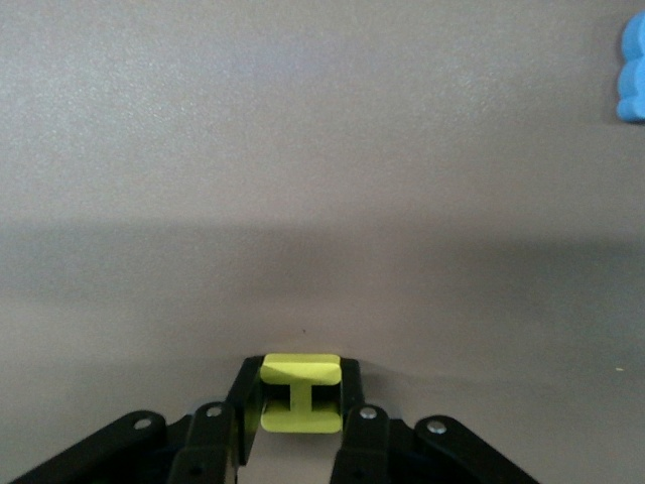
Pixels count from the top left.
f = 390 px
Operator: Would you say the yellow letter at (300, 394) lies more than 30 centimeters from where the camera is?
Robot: No
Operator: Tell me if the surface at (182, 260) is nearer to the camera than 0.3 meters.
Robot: Yes
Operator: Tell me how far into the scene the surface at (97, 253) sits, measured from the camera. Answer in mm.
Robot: 149 millimeters from the camera.
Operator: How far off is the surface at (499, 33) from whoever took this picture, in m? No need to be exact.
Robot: Around 0.13 meters.
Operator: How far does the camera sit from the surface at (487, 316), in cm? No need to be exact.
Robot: Depth: 15 centimeters.
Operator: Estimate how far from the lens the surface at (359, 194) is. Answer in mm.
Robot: It's about 143 millimeters away.
